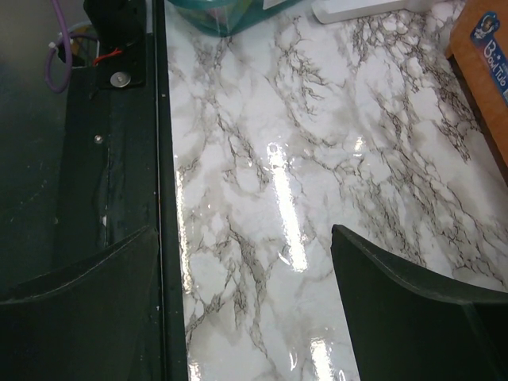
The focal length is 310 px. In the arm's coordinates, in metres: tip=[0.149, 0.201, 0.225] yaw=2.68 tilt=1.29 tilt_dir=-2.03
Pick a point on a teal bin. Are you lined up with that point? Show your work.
Teal bin: at (217, 17)
Spot straight below the gripper: (251, 289)
Offset right in the image ≈ -0.048 m
Offset up in the image ≈ 0.385 m
Image right, in the arm's axes = (cos(yaw), sin(yaw)) = (cos(2.68), sin(2.68)) = (-0.895, 0.445)
Image up, in the arm's axes = (-sin(yaw), cos(yaw)) = (-0.445, -0.895)
Move = offset right · image right + offset up · image up = -0.048 · (-0.895, 0.445) + 0.385 · (-0.445, -0.895) = (-0.128, -0.366) m
New position = tip + move = (0.149, 0.201) + (-0.128, -0.366) = (0.021, -0.165) m
Distance to move = √((-0.128)² + (-0.366)²) = 0.388 m
Lined up (within 0.02 m)? 0.388 ≥ 0.02, so no
